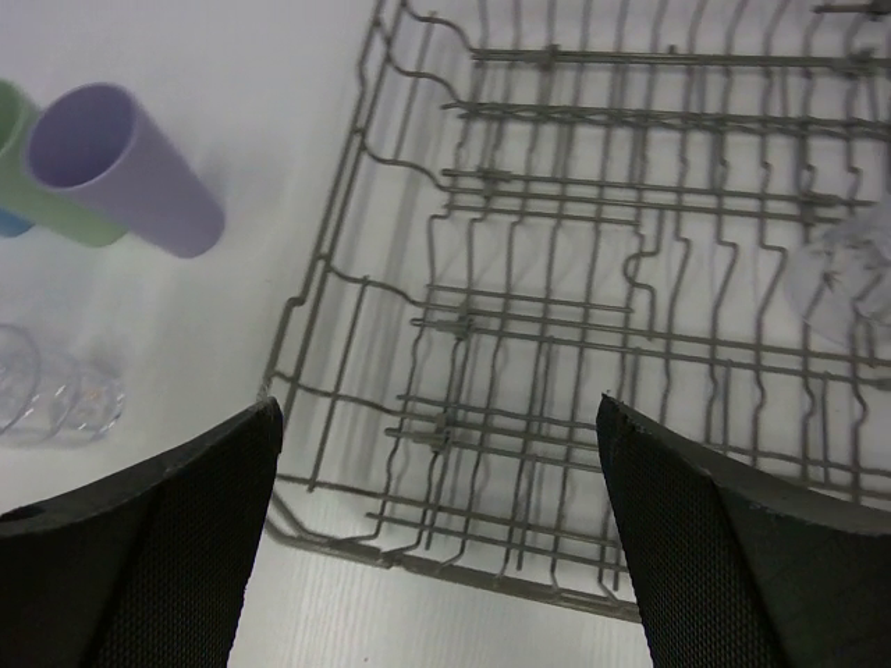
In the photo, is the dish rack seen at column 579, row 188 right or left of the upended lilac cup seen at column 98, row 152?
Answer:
Right
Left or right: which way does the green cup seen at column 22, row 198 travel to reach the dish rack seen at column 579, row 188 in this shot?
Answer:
Right
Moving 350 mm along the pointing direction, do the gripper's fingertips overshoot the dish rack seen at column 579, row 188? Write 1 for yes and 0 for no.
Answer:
1
